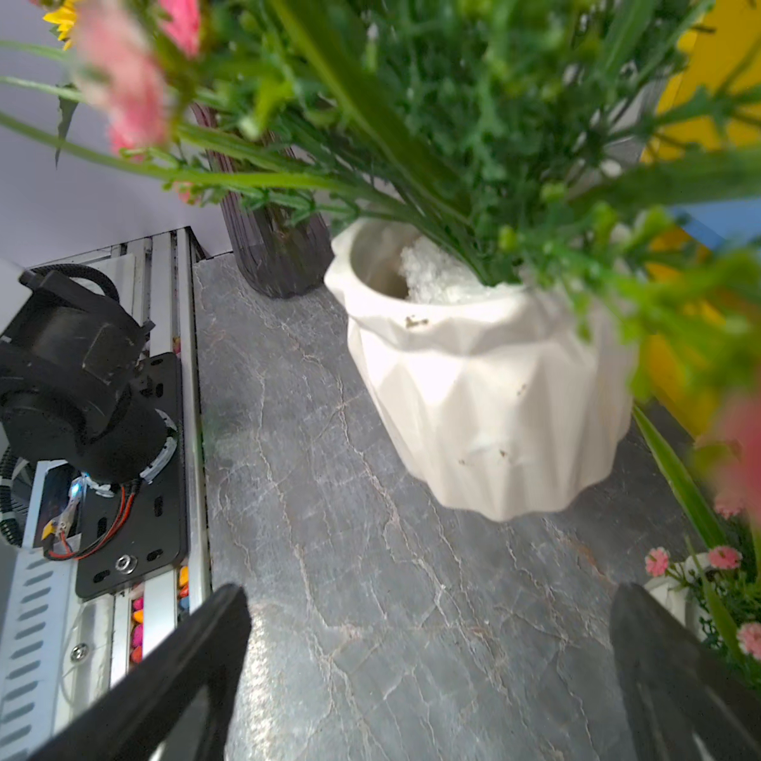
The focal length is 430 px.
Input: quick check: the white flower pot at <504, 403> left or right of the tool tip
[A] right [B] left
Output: A
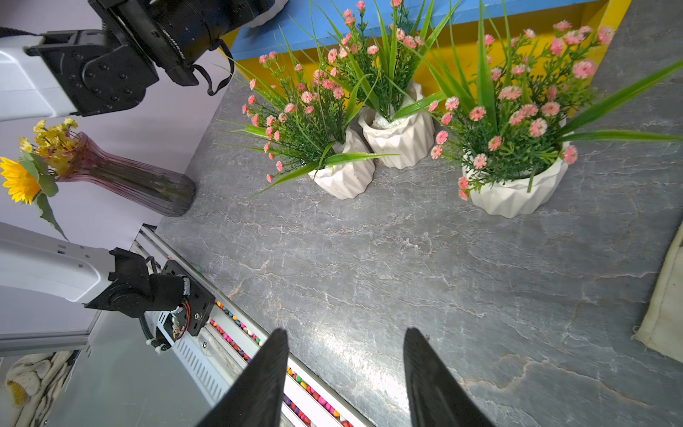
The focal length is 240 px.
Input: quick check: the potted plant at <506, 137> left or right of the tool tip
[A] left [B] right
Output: B
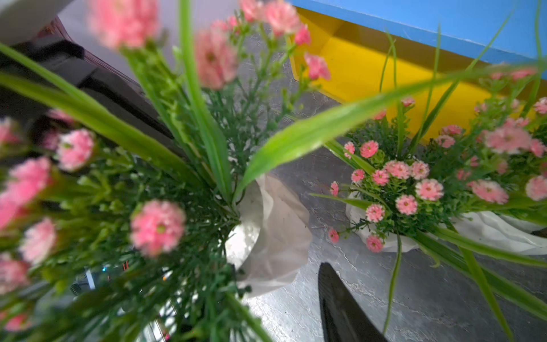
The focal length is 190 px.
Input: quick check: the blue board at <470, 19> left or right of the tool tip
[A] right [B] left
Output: A
